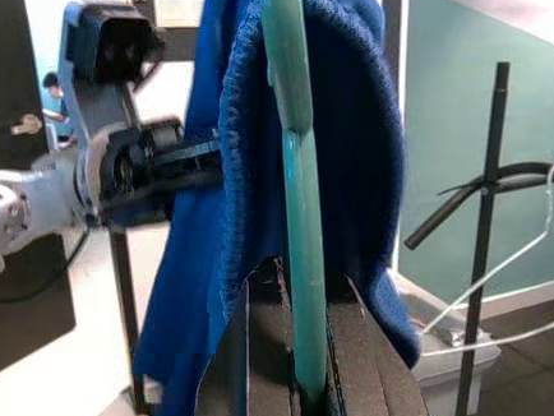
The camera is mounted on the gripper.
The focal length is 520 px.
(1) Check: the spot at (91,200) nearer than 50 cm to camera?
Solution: Yes.
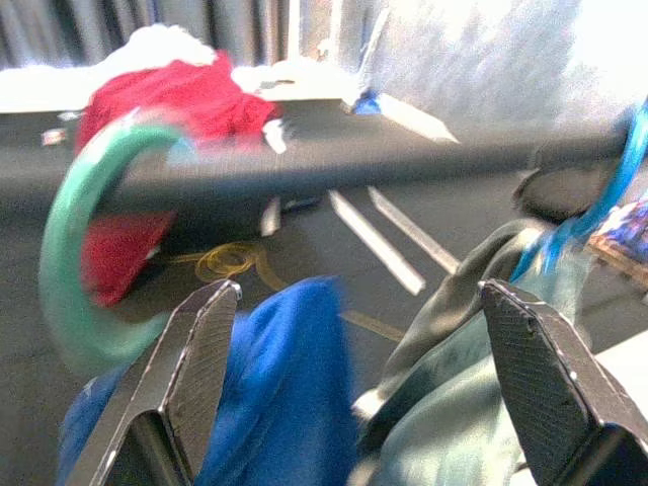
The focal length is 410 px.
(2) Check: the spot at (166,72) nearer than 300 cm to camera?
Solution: Yes.
